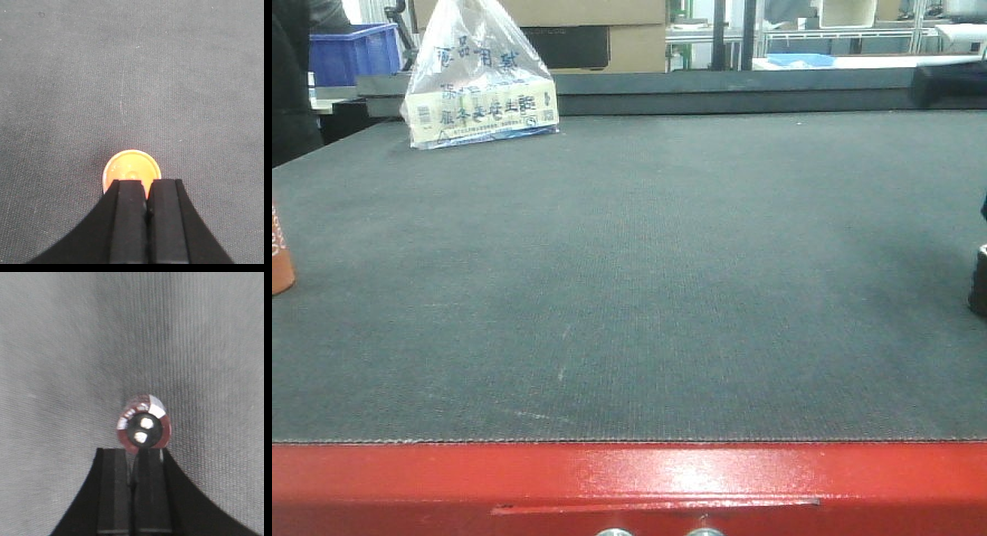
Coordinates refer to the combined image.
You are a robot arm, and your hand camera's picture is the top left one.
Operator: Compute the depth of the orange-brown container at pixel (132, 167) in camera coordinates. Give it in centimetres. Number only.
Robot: 22
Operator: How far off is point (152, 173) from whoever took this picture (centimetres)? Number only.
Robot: 22
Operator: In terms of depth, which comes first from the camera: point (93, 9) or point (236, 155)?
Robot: point (236, 155)
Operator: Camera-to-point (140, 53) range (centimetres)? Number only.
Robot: 34
